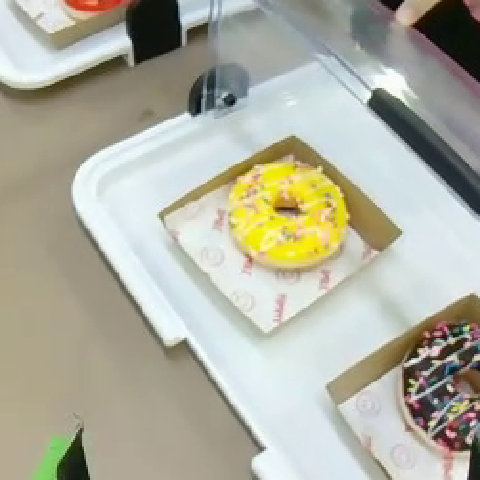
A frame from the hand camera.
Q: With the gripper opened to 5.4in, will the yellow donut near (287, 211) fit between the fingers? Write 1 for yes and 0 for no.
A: 1
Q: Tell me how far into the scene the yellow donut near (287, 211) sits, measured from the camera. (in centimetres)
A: roughly 54.9cm
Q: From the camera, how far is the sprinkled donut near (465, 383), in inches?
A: roughly 18.0in
